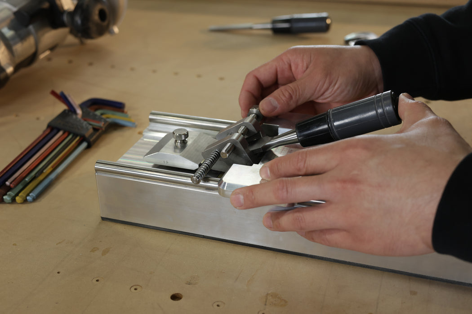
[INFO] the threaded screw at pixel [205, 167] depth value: 68.9 cm
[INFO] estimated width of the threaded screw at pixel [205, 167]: 1.0 cm
